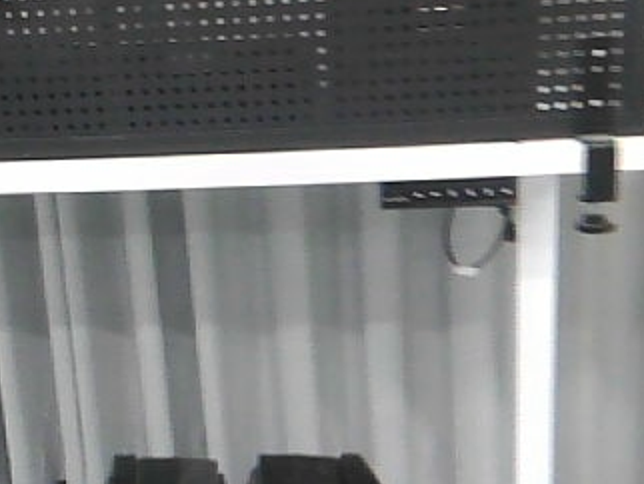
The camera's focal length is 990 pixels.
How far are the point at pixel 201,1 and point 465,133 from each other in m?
roughly 0.28 m

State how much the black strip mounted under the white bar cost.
Can't tell its cost from the photo

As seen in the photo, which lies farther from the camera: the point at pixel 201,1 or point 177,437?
Point 177,437 is further.

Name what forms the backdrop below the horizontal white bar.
A pale grey, pleated curtain

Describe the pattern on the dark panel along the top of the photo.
It is covered in rows of small holes, some of which show light through them.

